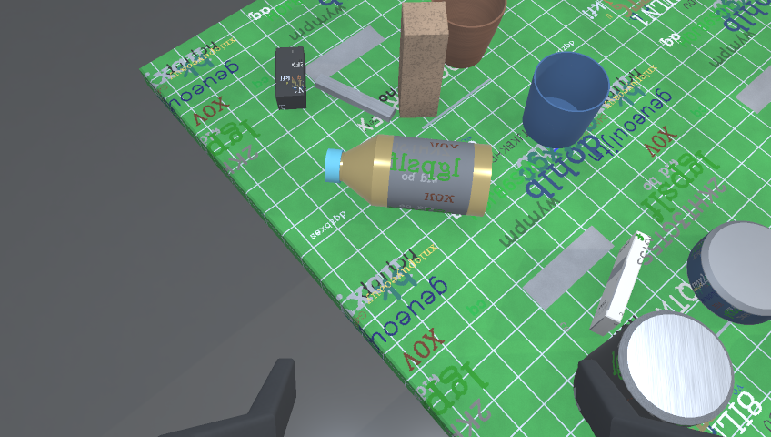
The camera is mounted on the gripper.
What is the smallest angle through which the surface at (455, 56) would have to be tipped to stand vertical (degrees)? 10 deg
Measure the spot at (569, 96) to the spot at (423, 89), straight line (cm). 15.5 cm
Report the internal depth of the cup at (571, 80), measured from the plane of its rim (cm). 6.3 cm
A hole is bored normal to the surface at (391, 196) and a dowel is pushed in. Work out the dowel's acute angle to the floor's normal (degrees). 72 deg
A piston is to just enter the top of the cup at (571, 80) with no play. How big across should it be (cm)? 6.6 cm
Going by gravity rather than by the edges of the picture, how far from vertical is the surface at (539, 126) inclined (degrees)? 4 deg
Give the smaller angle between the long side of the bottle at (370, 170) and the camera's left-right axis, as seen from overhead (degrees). 6 deg
